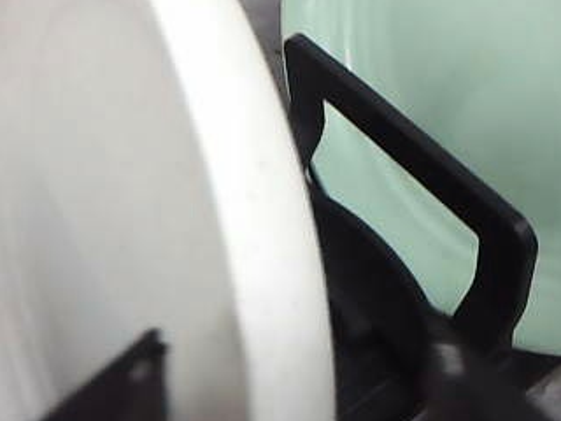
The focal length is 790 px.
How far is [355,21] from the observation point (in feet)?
0.971

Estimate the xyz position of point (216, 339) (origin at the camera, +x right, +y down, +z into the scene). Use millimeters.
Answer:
(-12, 25, 158)

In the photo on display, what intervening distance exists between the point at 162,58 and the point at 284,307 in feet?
0.243

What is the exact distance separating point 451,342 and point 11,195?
6.31 inches

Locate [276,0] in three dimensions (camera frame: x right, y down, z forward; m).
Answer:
(-0.002, -0.105, 0.394)

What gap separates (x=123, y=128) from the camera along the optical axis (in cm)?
17.9

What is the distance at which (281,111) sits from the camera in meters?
0.110

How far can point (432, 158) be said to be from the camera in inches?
8.55

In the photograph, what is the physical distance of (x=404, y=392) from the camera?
0.788 ft

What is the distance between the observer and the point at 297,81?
26.2 cm

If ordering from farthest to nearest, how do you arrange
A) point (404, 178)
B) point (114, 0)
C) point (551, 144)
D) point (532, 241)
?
point (404, 178)
point (551, 144)
point (532, 241)
point (114, 0)

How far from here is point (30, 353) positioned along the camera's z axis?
23.9 cm

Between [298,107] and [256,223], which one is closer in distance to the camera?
[256,223]

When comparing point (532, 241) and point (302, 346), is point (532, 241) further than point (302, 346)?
Yes

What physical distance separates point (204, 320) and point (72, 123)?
0.224ft

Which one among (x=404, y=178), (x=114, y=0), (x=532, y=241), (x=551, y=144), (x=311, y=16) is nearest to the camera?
(x=114, y=0)

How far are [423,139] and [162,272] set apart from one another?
0.086 meters

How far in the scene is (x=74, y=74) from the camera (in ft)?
0.632

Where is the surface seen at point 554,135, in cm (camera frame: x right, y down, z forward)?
(8.6, -2.3, 24.7)

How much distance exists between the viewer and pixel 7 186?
23.9 cm

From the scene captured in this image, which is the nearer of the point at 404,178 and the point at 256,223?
the point at 256,223

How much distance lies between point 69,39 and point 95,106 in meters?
0.018

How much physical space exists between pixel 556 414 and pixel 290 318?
17.5 centimetres
